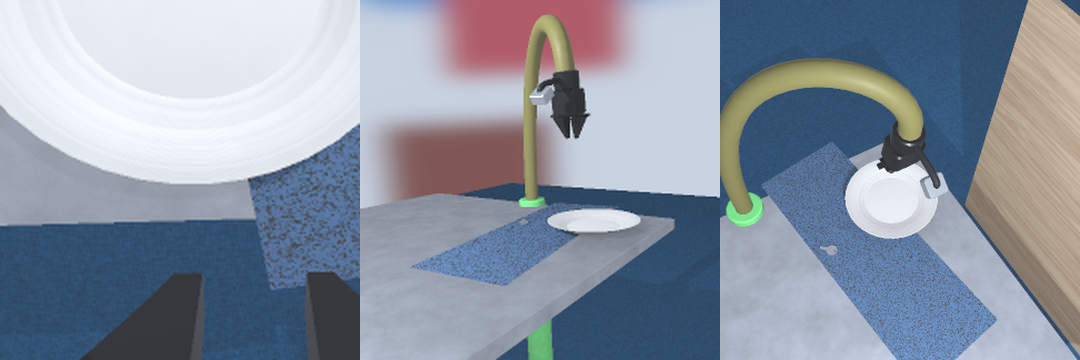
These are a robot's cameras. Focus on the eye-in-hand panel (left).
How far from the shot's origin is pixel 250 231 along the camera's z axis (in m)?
1.607

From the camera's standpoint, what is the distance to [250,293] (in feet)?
5.790

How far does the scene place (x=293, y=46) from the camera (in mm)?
361

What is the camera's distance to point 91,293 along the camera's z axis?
1.778m

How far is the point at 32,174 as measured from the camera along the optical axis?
0.439m
